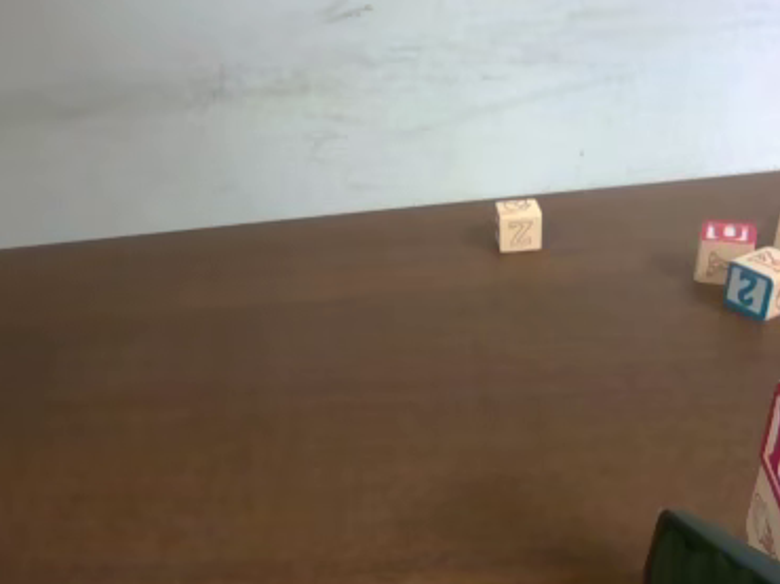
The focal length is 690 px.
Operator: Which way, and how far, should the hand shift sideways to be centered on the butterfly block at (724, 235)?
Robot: Estimate: 25.8 centimeters right.
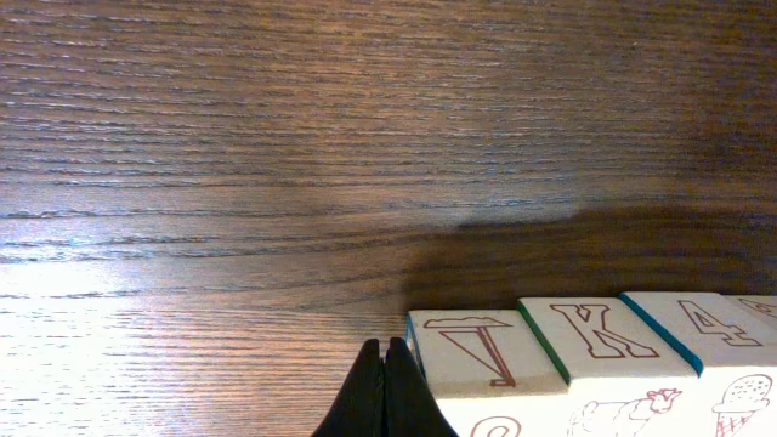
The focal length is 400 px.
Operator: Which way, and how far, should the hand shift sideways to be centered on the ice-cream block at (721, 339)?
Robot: Estimate: 8.2 centimeters right.
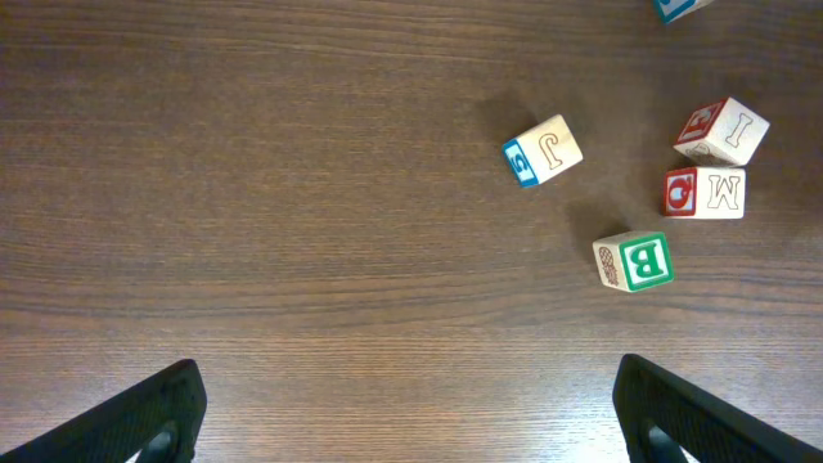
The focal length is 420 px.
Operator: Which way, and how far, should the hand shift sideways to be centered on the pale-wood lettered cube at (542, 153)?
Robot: Estimate: 7.4 centimeters right.
